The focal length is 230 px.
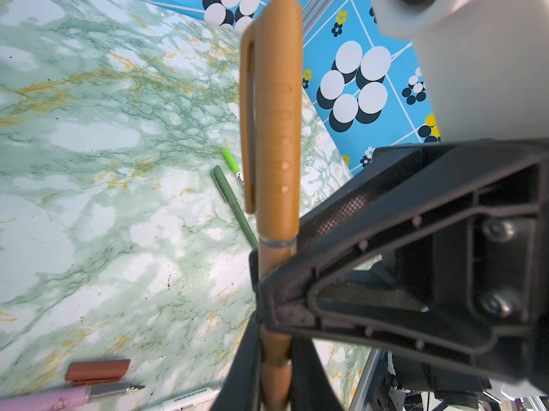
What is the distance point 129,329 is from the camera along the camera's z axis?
0.223m

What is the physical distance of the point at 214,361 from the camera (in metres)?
0.260

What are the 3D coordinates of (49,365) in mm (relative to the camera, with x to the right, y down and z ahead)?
(-172, 114, 186)

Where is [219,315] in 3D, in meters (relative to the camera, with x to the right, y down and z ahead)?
(-0.064, 0.120, 0.279)

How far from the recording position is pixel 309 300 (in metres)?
0.066

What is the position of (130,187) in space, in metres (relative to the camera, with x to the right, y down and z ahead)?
(-0.166, -0.020, 0.265)

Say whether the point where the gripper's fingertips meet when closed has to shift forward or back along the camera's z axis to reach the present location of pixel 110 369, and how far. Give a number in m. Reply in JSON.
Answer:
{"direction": "forward", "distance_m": 0.101}

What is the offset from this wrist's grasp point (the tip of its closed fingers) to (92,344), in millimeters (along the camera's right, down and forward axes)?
(-154, 65, 107)

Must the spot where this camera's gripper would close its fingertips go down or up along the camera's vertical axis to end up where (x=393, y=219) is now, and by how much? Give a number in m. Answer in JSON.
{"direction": "up", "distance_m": 0.041}

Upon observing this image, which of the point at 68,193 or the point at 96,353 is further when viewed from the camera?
the point at 68,193

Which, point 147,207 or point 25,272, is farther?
point 147,207

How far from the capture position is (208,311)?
273mm

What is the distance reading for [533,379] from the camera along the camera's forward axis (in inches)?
2.58

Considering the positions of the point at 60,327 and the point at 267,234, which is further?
the point at 60,327

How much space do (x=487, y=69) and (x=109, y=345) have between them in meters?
0.300

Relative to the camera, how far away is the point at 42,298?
0.194 metres

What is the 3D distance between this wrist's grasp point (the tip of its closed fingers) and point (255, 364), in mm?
29

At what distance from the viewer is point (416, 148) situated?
0.090 m

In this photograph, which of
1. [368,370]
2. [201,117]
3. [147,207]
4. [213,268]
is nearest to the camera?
[147,207]

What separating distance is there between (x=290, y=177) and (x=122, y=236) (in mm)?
248

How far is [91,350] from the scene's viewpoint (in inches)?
7.98

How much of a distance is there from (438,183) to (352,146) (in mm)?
673

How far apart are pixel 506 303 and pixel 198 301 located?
0.869ft

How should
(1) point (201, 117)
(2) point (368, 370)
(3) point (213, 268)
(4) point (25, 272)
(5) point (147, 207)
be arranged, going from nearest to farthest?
(4) point (25, 272)
(5) point (147, 207)
(3) point (213, 268)
(1) point (201, 117)
(2) point (368, 370)

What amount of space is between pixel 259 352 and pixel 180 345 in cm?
21.3

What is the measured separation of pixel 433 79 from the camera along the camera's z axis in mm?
92

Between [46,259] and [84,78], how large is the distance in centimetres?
20.6
